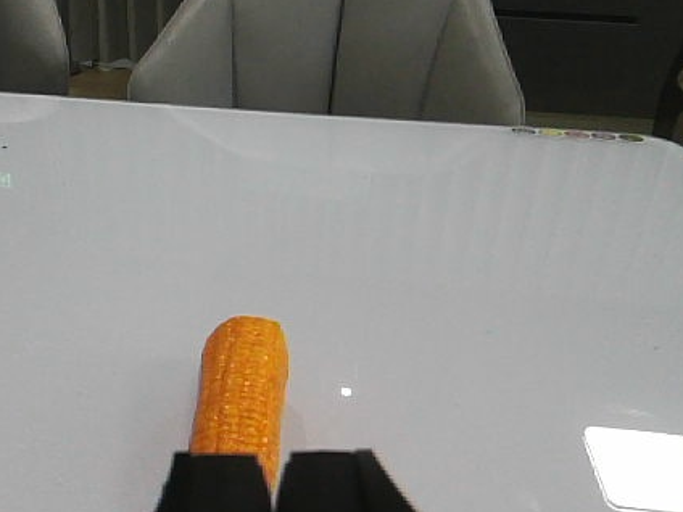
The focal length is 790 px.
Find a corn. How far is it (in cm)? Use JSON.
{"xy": [239, 385], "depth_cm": 35.1}
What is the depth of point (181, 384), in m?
0.43
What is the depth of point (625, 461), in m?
0.39
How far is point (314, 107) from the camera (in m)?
1.05
